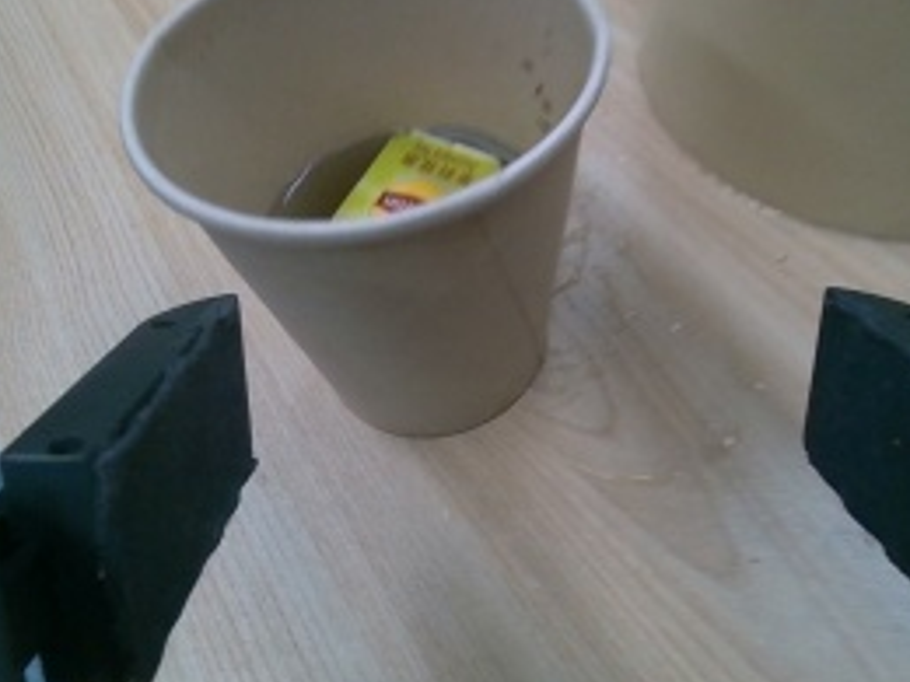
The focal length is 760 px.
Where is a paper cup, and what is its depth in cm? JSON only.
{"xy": [390, 26], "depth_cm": 14.9}
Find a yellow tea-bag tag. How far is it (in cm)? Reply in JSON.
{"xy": [425, 166], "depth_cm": 16.3}
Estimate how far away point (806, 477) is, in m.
0.15
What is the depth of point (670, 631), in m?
0.14
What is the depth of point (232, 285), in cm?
19.9
